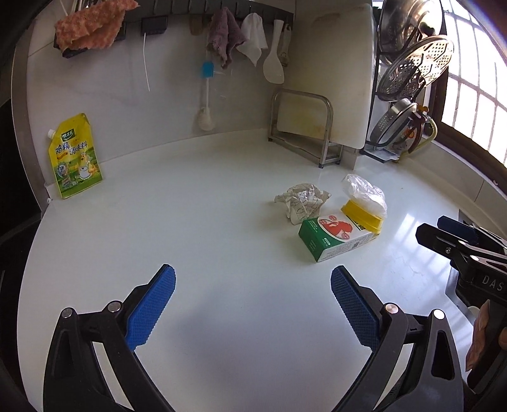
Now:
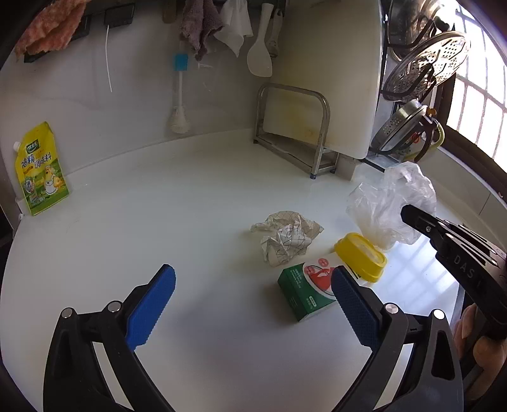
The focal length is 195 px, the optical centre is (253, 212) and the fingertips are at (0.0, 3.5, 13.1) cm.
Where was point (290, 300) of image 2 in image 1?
[309, 244]
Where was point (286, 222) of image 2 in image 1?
[302, 190]
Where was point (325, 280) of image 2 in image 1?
[335, 229]
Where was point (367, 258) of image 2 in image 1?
[367, 214]
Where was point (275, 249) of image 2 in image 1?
[296, 209]
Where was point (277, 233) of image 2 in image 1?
[297, 195]
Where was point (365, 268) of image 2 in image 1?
[367, 221]
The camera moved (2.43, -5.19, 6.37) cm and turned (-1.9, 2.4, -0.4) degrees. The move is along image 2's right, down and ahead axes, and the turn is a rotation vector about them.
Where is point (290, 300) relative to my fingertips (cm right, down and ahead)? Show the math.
Same point in image 1: (309, 244)
Lens distortion: too large to triangulate
Depth by eye ≈ 17.1 cm
Right of the camera ≈ 3.6 cm
Down from the camera ≈ 8.5 cm
Offset = (right, down, depth) - fingertips = (3.6, 8.5, 17.1) - (0.0, 3.5, 13.1) = (3.6, 5.0, 4.0) cm
Between the fingers? no
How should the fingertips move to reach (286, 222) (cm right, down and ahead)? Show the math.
Same point in image 1: (302, 190)
Lens distortion: small
Corrected for the turn = (302, 190) rotated by (1.9, -2.4, 0.4) degrees = (294, 184)
Shift in y = 184 - 222 = -38 px
Pixels from centre = 184 - 212 = -28 px
Depth = (focal length · move down - pixels from centre · move ahead) / shift = (195 · (-5.19) - (-28) · 6.37) / (-38) = (-1012.05 - (-178.36)) / (-38) = -833.69 / (-38) = 21.9 cm
Right of the camera = (x - centre x) · depth / focal length = (286 - 253) · 21.9 / 195 = 3.7 cm
Down from the camera = (y - centre y) · depth / focal length = (222 - 212) · 21.9 / 195 = 1.1 cm
Offset = (right, down, depth) - fingertips = (3.7, 1.1, 21.9) - (0.0, 3.5, 13.1) = (3.7, -2.4, 8.8) cm
Between the fingers? no
